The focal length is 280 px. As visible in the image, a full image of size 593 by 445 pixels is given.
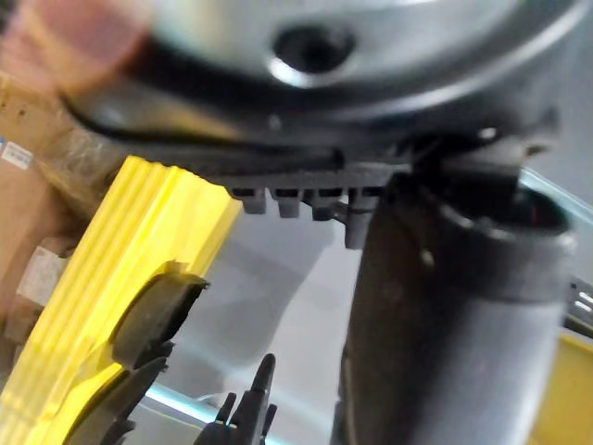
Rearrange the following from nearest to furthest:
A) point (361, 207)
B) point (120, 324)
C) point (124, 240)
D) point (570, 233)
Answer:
point (570, 233) → point (361, 207) → point (124, 240) → point (120, 324)

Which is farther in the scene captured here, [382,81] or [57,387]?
[57,387]

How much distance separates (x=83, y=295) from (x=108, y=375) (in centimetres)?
20.2

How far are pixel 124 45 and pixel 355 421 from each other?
0.084m

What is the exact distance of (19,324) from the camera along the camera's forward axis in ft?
1.517

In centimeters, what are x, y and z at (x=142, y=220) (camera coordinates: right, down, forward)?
(-16.0, -1.6, 26.7)

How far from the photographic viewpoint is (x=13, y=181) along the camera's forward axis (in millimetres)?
418

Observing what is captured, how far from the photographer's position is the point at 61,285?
26.8cm

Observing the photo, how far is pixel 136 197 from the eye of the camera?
26.2 centimetres

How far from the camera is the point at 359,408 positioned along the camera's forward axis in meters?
0.063

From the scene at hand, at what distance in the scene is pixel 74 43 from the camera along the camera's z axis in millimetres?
43

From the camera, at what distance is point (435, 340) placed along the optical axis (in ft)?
0.153

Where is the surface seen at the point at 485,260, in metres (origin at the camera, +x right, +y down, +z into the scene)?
(0.026, 0.004, 0.042)

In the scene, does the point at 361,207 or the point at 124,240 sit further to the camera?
the point at 124,240

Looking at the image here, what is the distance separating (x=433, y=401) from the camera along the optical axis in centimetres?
4.8

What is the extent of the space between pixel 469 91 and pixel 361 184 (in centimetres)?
3.4

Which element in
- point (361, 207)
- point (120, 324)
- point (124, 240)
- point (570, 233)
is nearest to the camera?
point (570, 233)

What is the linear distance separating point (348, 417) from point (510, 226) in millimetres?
56

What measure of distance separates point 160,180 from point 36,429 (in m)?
0.299

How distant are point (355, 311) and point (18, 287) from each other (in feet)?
2.067

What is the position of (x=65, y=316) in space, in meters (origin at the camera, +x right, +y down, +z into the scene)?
(-0.237, 0.077, 0.270)

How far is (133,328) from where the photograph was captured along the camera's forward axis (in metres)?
0.347

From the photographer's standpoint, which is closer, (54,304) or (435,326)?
(435,326)
